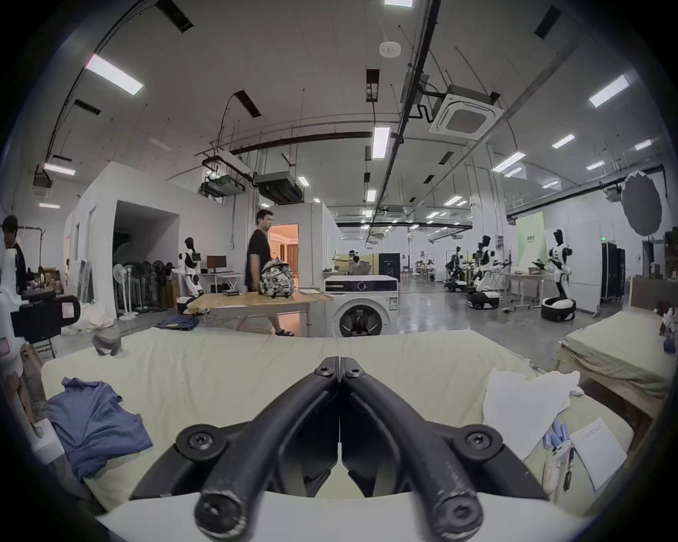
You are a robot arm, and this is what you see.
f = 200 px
(1) How much distance separates the camera from the surface at column 317, row 113? Give it in feet. Just the number.
Solution: 14.6
(2) Out of the surface at column 270, row 276 and the surface at column 179, row 301, which one is the farther away?
Solution: surface at column 179, row 301
(3) Given the surface at column 273, row 109 and the surface at column 487, row 178, return the one farther from the camera.
Solution: surface at column 487, row 178
(4) Judging by depth only, is the surface at column 304, row 147 nearer to the viewer than the surface at column 402, row 252? True or false?
Solution: True
(5) Distance of the surface at column 273, row 109 relative to the surface at column 317, row 113? Give it in feet. Just the number.
Solution: 4.0
